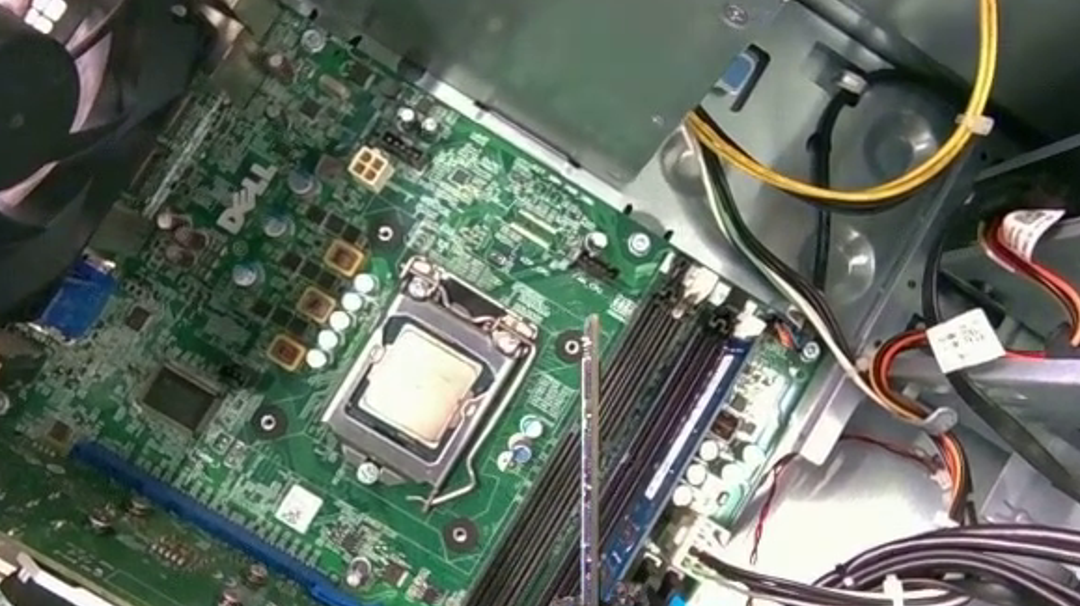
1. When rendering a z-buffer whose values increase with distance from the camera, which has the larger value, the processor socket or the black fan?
the processor socket
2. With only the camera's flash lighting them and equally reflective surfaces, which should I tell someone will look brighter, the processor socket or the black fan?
the black fan
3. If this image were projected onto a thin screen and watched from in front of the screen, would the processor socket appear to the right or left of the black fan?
right
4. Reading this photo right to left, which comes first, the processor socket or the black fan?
the processor socket
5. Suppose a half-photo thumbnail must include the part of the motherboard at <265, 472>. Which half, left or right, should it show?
left
